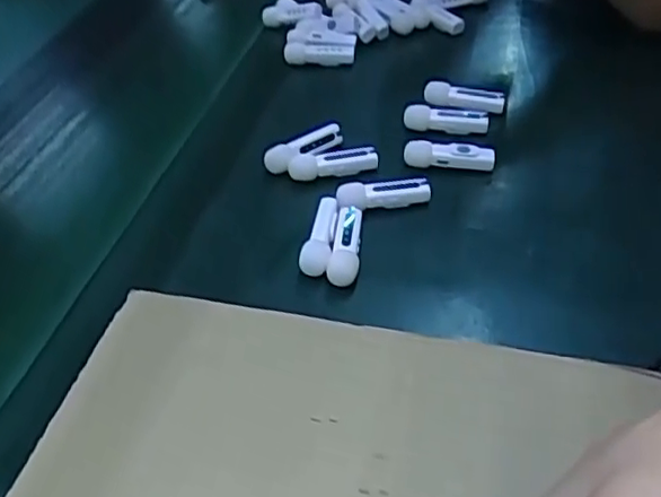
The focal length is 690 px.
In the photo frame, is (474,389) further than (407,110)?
No

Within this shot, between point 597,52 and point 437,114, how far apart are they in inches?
8.45

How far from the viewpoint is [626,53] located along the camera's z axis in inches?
25.37

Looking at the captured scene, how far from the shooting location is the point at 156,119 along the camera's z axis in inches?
25.21

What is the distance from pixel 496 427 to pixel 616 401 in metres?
0.060

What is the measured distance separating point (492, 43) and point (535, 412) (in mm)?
452

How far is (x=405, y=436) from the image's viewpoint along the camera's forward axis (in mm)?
325

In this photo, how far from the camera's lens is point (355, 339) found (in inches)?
14.40

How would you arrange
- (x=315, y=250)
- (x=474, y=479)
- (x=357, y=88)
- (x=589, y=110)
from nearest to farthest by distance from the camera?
(x=474, y=479)
(x=315, y=250)
(x=357, y=88)
(x=589, y=110)

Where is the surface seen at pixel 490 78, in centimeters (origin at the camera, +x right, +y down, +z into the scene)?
(15.7, -16.7, 67.8)

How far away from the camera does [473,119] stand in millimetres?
545

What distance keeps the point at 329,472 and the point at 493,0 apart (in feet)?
1.907

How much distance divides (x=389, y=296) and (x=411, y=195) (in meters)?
0.085

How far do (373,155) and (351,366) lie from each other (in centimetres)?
20.3

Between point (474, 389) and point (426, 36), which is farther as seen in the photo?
point (426, 36)

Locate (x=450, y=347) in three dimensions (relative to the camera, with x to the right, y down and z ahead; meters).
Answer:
(0.063, 0.051, 0.358)

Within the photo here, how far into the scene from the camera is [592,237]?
0.489 metres

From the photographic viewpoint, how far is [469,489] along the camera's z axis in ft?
0.989

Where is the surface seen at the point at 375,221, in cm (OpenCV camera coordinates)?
(3.1, -1.8, 47.3)

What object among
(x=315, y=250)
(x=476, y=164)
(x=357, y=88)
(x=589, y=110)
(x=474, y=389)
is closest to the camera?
(x=474, y=389)

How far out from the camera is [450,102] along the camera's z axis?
565 mm

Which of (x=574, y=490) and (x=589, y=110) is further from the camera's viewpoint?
(x=589, y=110)

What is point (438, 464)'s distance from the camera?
1.025 feet
